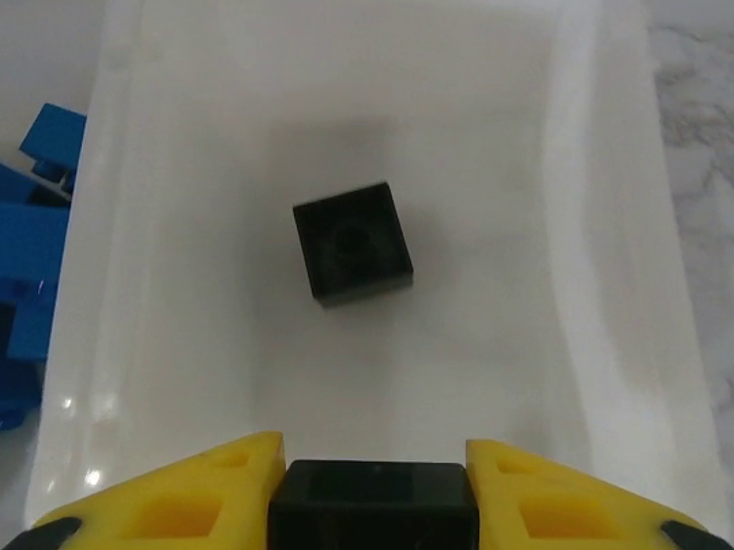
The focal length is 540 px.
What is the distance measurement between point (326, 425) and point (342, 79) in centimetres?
11.2

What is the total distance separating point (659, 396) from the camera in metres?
0.105

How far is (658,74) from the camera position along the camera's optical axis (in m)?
0.200

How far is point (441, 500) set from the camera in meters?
0.072

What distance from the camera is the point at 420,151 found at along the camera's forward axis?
197 mm

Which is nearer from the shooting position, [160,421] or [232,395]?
[160,421]

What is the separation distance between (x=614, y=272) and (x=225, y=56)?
0.117 metres

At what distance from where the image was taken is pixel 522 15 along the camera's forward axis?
14.4 centimetres

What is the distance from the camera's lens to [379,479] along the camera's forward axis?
78 mm

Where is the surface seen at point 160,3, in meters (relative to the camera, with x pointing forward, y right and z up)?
(0.134, -0.053, 0.069)

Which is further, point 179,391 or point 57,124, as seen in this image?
point 57,124

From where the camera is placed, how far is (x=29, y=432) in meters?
0.188

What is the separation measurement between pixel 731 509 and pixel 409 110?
0.162 metres

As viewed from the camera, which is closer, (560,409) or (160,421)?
(160,421)

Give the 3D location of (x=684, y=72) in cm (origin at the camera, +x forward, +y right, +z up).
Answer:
(19.9, 12.0, 7.7)

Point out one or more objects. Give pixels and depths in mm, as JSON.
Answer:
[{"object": "black lego", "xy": [371, 512], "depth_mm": 71}]

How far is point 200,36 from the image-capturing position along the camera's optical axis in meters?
0.140

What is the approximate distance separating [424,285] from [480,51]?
3.05 inches
